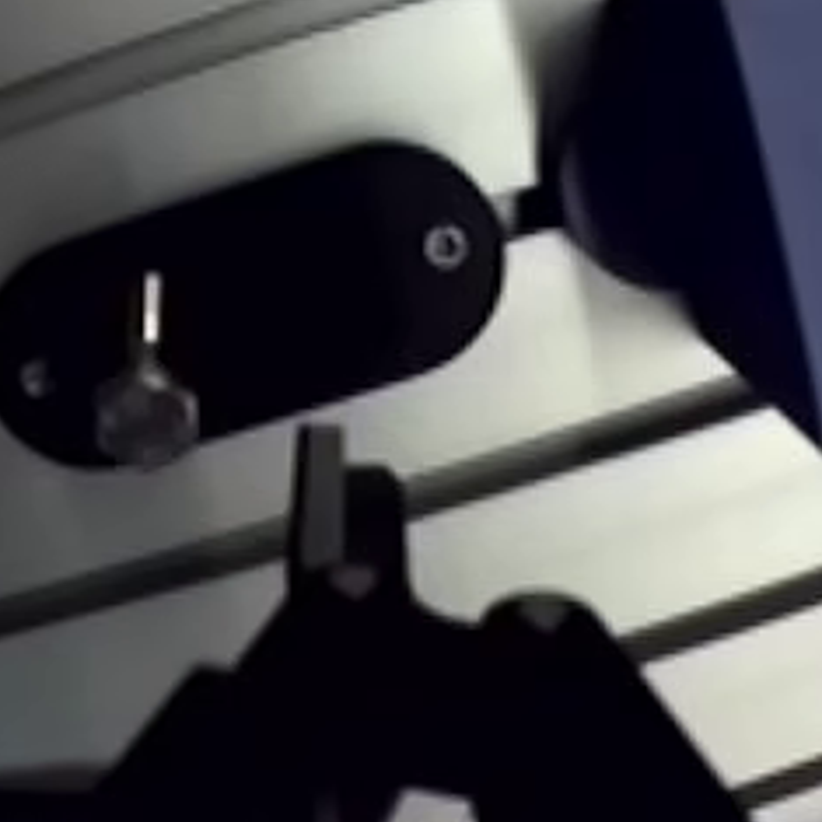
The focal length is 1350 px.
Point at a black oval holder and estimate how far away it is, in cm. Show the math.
Pixel: (330, 264)
Endpoints: (205, 198), (278, 417)
Span in pixels = √((278 − 205)² + (417 − 198)²) = 231 px
Real span ≈ 4.3 cm
Distance from the camera = focal length × real span / span in pixels = 1350 × 4.3 / 231 = 25.1 cm
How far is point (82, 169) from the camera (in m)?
0.255
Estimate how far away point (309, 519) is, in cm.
14.7
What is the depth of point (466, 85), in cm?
25.3
